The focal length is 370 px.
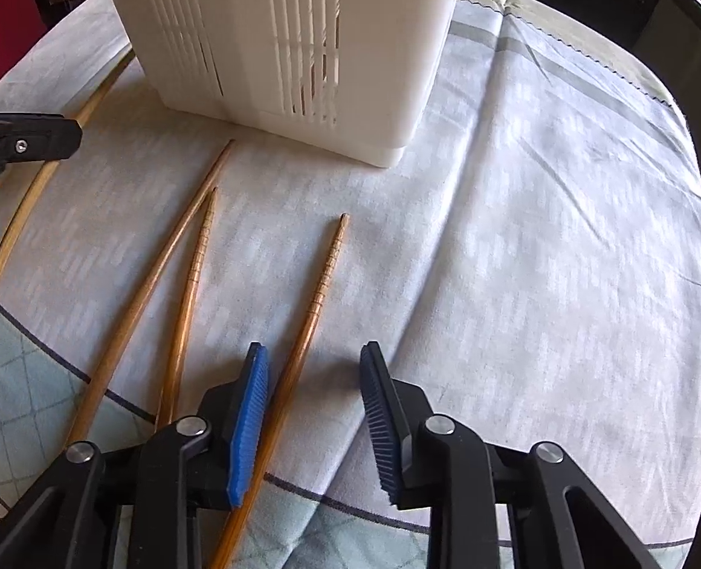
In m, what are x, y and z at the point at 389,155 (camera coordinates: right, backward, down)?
(0.017, -0.149, -0.053)

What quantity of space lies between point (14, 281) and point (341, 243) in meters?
0.159

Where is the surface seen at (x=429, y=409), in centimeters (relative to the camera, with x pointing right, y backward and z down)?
(2.1, -8.9, 3.2)

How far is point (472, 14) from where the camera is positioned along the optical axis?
0.725ft

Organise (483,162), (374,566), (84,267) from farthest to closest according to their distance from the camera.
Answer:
(483,162) → (84,267) → (374,566)

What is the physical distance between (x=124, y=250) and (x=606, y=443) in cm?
22.6

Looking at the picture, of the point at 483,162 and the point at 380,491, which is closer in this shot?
the point at 380,491

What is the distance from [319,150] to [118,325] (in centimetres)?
11.3

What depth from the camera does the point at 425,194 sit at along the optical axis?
15.5 cm

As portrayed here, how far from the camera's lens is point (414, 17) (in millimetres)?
84

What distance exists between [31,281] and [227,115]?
0.126m

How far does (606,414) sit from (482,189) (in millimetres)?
117

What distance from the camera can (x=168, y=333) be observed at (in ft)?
0.416

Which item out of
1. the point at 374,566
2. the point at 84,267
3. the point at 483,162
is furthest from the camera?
the point at 483,162

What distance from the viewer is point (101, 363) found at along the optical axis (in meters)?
0.117

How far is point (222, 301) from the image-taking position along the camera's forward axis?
0.133 metres

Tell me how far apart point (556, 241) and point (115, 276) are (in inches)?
7.67

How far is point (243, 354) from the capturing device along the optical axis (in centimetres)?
12.7

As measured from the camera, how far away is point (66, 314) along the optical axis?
124mm

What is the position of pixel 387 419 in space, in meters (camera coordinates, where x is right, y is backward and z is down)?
(0.009, -0.084, 0.032)

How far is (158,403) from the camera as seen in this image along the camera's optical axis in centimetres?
11.8

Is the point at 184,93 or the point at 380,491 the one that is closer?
the point at 380,491

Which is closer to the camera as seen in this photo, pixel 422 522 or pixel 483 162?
pixel 422 522
